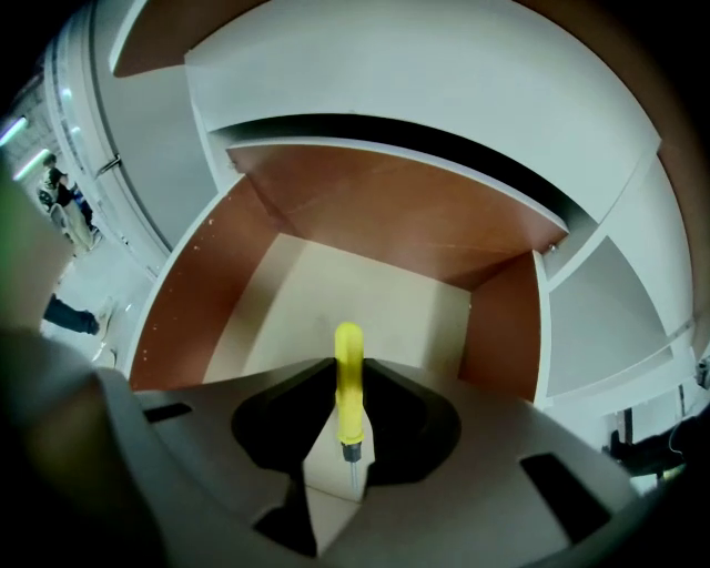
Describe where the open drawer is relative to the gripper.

The open drawer is in front of and beneath the gripper.

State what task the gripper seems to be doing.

The gripper seems to be putting a tool into an open drawer or taking it out.

Which is closest to the camera between the point at (262, 203) and the screwdriver located at (350, 392)?

the screwdriver located at (350, 392)

Pick the nearer of the point at (374, 191) and the point at (283, 341).

the point at (374, 191)

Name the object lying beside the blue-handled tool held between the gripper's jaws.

The held tool's handle is yellow, not blue, and no other object is seen lying beside it.

Work out how far the point at (496, 256) is from the camera's viewpoint. Give it in millimetres.

123 mm

What's the length of the vector from the screwdriver located at (350, 392) to the point at (374, 191) (millimetres)?

146 mm

